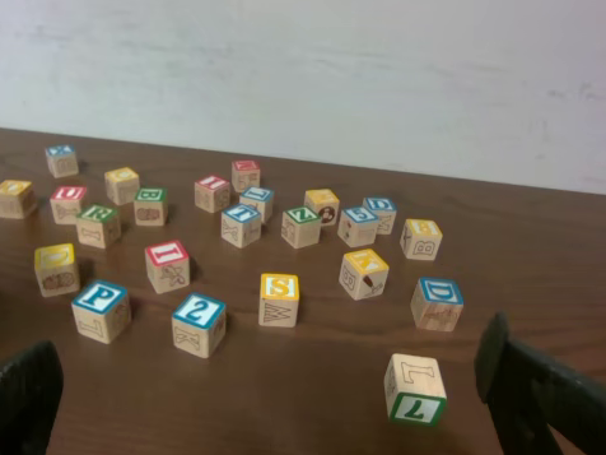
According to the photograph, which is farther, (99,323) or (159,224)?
(159,224)

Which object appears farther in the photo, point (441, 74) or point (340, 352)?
point (441, 74)

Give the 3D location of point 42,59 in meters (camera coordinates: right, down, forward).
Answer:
(-0.377, -0.244, 0.562)

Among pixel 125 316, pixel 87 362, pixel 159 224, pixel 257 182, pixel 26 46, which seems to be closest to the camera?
pixel 87 362

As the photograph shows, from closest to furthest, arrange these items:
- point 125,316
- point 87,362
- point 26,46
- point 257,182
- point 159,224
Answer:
point 87,362
point 125,316
point 159,224
point 257,182
point 26,46

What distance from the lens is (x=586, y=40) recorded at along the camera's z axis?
20.83 inches

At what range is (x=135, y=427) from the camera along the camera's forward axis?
24.6cm

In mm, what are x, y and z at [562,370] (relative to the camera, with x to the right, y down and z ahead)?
(46, 26, 78)

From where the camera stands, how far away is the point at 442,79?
55.9 cm

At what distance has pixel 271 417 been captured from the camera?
0.265 metres

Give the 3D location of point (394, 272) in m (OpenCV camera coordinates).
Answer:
(0.088, 0.044, 0.414)

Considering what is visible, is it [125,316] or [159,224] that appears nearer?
[125,316]

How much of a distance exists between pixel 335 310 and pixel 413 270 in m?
0.105

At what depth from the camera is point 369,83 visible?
22.24 inches

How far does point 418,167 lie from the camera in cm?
62.4

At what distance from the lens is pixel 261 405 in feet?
0.889

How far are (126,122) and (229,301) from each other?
15.56 inches

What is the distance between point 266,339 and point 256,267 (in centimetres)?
9.0

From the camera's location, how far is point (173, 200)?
48.1cm

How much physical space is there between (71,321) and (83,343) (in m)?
0.027

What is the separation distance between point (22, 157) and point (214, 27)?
317 millimetres

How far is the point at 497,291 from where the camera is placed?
0.407 metres

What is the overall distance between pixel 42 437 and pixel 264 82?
54.6 cm
